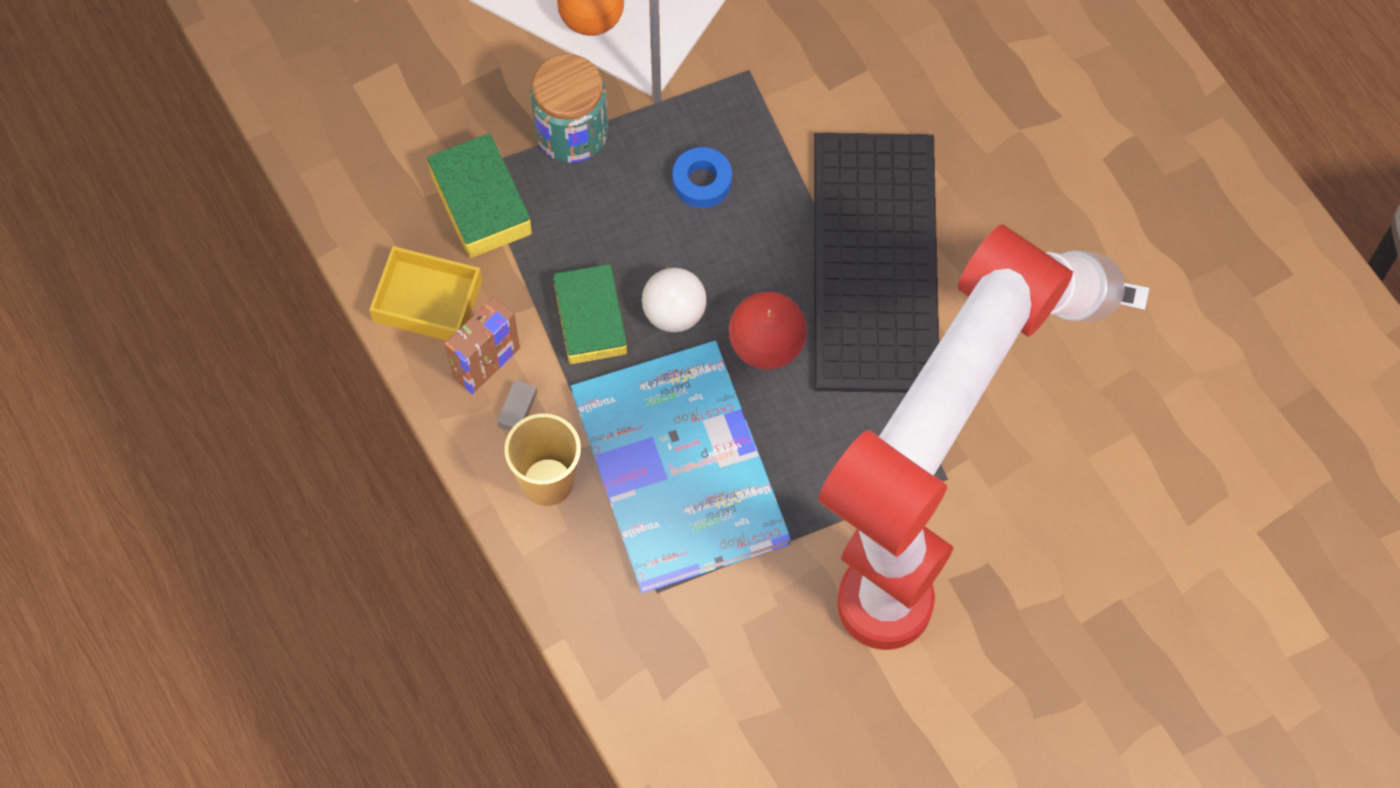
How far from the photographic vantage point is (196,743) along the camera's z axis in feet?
10.100

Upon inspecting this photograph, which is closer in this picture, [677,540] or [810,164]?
[677,540]

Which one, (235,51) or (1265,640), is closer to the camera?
(1265,640)

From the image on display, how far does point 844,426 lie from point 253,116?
0.735m

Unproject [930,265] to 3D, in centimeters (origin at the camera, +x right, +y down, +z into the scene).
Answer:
(24.4, -13.6, 247.1)

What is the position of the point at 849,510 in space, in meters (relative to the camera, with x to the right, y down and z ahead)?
(0.121, 0.094, 1.893)

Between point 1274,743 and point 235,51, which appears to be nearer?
point 1274,743

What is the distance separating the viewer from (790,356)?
2.396 meters

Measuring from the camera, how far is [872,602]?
2.263m

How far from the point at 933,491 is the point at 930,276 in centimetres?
62.2

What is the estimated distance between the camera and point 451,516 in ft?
10.510

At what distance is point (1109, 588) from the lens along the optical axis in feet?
7.703

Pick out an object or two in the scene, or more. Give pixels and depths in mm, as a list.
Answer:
- box (483,345): 2360 mm
- sponge (479,195): 2474 mm

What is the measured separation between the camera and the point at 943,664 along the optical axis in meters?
2.317

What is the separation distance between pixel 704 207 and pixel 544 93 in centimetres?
21.3

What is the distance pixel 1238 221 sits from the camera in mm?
2510

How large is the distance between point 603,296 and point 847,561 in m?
0.433

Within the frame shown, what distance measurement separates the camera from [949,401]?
1972mm
